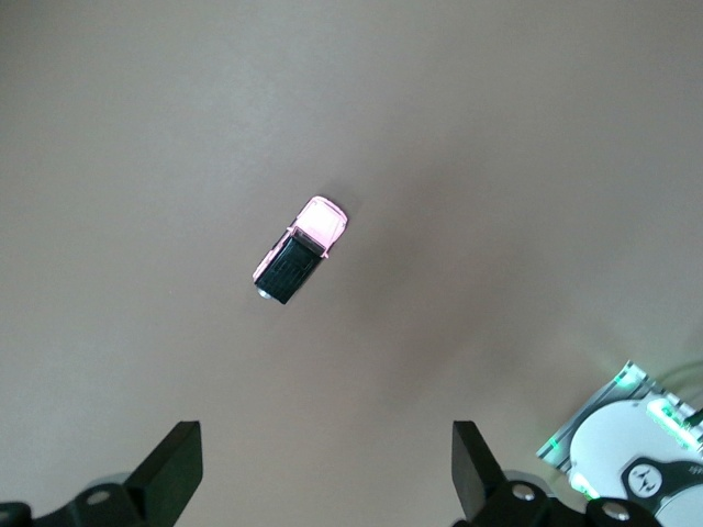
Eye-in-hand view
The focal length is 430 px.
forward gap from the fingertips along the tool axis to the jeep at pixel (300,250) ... 0.312 m
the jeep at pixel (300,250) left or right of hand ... left
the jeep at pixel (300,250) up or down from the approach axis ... up
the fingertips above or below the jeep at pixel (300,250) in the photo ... below
